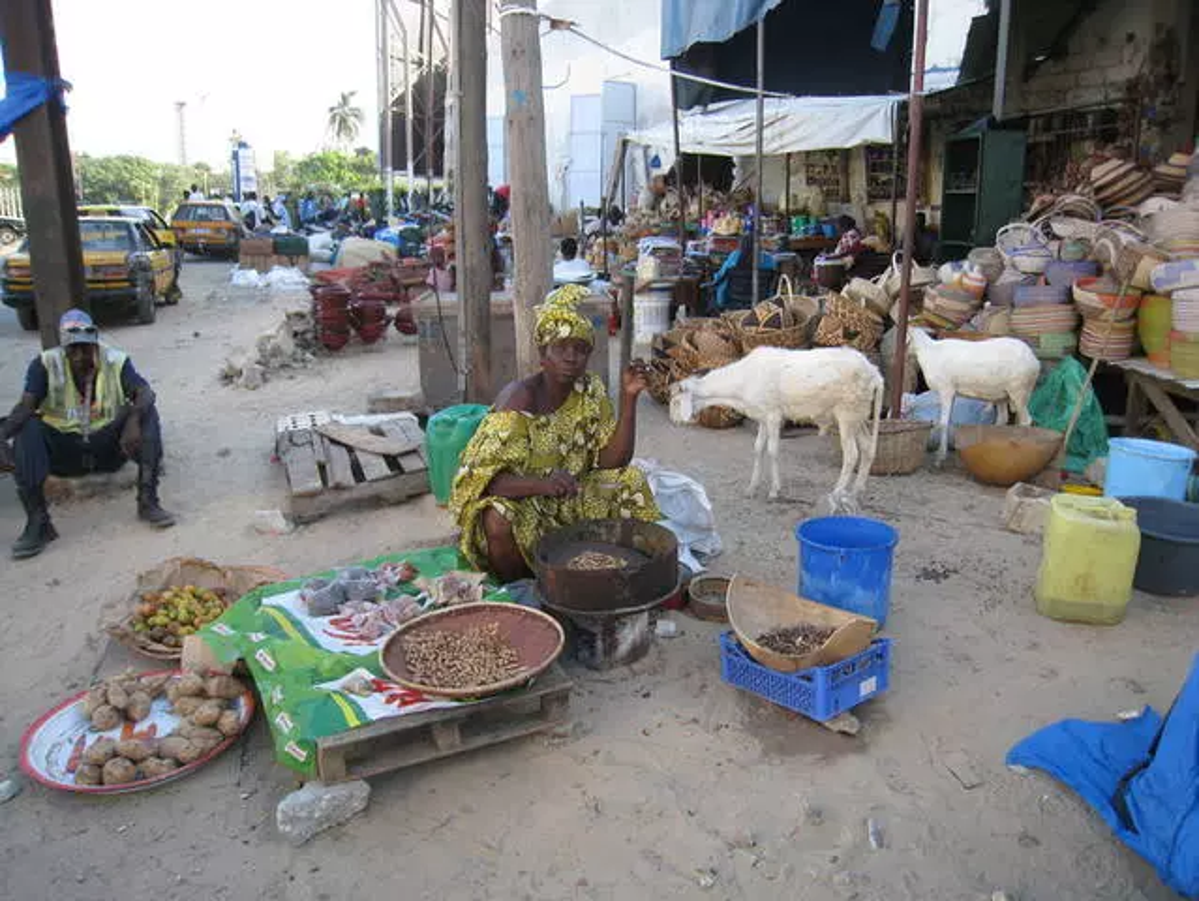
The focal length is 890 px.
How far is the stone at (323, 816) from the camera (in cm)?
285.7
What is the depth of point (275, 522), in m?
5.555
